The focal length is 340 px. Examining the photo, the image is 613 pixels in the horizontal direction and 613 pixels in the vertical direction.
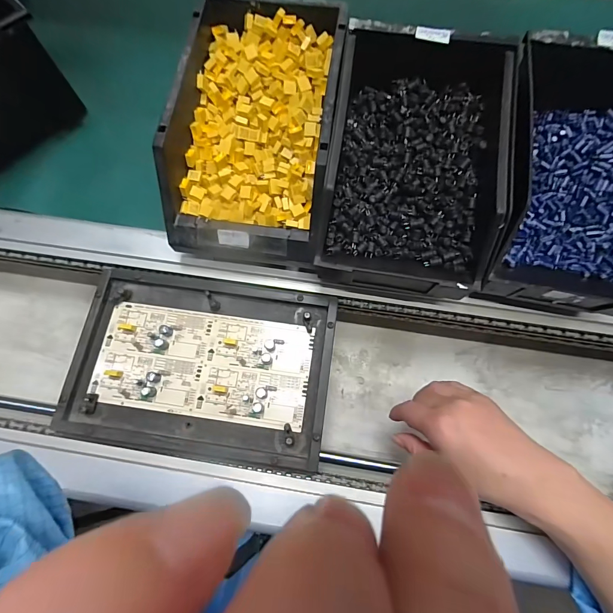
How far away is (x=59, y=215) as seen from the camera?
42.9cm

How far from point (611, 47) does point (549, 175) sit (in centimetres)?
10.8

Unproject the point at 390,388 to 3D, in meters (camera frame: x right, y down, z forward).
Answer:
(0.109, 0.106, 0.448)

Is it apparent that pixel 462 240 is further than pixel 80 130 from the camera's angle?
No

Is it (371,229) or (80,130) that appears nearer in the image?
(371,229)

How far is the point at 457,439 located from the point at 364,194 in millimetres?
230

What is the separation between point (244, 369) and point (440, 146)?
0.297 m

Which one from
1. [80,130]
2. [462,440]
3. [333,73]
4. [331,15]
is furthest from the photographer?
[80,130]

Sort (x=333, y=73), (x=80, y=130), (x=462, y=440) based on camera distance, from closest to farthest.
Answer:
(x=462, y=440) → (x=333, y=73) → (x=80, y=130)

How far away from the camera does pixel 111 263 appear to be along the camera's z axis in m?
0.402

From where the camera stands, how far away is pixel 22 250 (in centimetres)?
40.2

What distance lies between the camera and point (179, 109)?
31.8cm

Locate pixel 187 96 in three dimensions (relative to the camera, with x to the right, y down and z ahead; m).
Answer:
(-0.114, -0.201, 0.330)

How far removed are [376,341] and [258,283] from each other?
0.613 feet

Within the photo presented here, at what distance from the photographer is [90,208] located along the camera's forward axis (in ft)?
1.459

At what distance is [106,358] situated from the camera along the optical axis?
357 mm

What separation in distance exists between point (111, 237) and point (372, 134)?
30.9cm

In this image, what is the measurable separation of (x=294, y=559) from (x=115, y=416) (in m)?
0.320

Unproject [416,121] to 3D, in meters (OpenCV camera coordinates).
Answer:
(0.112, -0.187, 0.348)

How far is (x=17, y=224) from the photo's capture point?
1.310 feet

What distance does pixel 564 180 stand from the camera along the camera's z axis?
357 mm

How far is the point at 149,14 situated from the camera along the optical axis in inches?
20.19

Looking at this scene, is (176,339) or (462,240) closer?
(462,240)
